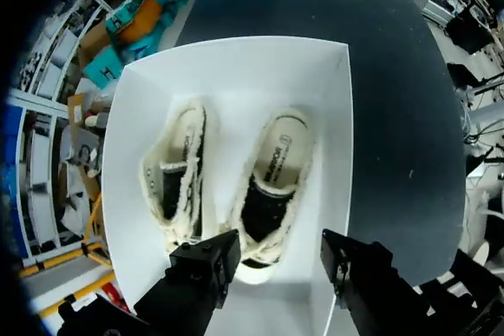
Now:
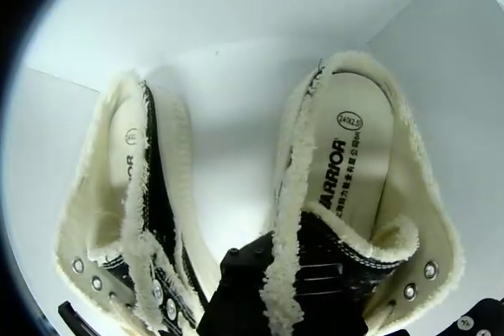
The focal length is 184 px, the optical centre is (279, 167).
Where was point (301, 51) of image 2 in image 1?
[277, 101]
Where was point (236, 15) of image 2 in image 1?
[243, 82]
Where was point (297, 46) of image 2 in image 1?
[276, 98]
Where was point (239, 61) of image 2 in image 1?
[245, 103]
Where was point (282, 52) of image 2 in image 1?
[267, 101]
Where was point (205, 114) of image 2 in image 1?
[225, 127]
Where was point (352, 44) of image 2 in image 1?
[310, 97]
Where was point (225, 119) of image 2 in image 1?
[234, 131]
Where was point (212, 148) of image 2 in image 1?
[225, 143]
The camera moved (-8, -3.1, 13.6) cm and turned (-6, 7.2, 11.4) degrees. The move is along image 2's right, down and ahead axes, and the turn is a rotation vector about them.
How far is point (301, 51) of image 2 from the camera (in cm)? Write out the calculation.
Match in image 1: (277, 101)
Lens distortion: too large to triangulate
Estimated depth ≈ 13.2 cm
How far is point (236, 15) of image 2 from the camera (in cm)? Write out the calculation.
Match in image 1: (243, 82)
Lens distortion: too large to triangulate
Estimated depth ≈ 9.1 cm
